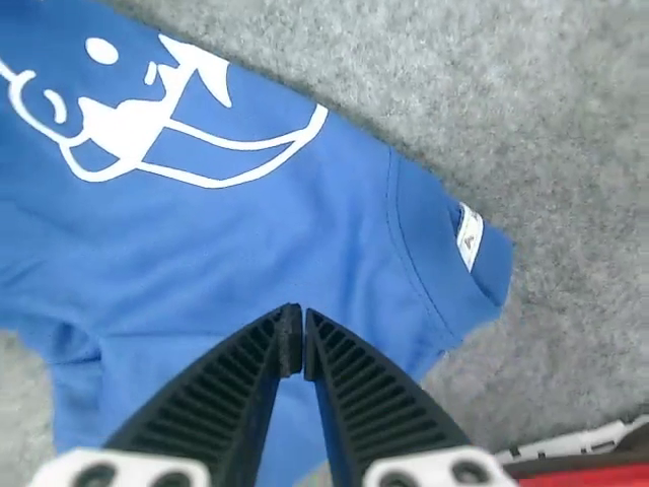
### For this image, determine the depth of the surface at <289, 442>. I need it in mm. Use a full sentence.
From the lens, the surface at <289, 442> is about 245 mm away.

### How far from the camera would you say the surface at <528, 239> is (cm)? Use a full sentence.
The estimated depth of the surface at <528, 239> from the camera is 22.0 cm.

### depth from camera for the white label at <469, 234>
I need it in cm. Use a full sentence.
Looking through the camera, the white label at <469, 234> is about 20.7 cm away.

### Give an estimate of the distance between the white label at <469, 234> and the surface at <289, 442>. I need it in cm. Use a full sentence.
The surface at <289, 442> lies at a distance from the white label at <469, 234> of about 14.3 cm.

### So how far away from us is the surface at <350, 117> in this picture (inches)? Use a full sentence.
From the lens, the surface at <350, 117> is about 7.8 in away.

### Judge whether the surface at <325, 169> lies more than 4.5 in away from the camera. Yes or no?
yes

